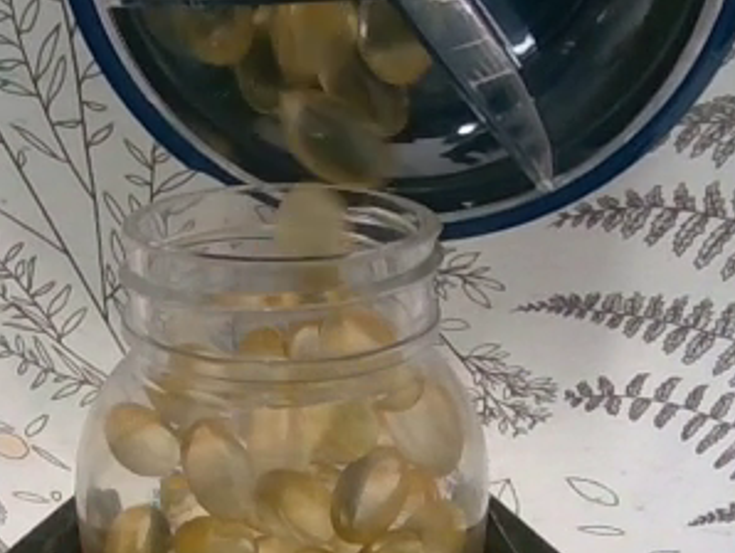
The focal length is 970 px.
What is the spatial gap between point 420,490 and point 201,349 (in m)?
0.028

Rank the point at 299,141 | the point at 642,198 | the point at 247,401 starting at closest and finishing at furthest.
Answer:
the point at 247,401, the point at 299,141, the point at 642,198

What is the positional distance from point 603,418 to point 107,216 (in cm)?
9.3

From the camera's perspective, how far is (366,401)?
0.101 metres

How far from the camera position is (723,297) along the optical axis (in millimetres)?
153

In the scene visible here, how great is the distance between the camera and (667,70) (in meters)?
0.109

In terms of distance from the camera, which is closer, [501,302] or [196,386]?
[196,386]

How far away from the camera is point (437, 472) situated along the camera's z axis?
106 mm

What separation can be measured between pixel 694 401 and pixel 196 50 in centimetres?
10.5

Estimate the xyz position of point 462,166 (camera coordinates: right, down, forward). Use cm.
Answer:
(1.1, -1.3, 12.2)

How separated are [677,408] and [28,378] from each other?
120mm

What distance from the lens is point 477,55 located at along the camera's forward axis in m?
0.116

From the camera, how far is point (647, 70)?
110mm

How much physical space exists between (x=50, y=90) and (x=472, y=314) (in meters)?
0.074

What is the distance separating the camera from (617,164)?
11.7 centimetres

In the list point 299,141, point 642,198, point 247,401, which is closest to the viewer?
point 247,401

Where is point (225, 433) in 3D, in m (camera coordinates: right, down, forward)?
(-0.015, 0.016, 0.099)

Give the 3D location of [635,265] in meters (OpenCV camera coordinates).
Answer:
(0.040, -0.001, 0.151)

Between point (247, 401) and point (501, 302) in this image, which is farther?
point (501, 302)

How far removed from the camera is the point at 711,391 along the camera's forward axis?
0.547 ft

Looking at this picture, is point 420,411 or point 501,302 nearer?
point 420,411

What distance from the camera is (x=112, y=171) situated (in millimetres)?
148

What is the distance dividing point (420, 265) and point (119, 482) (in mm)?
40
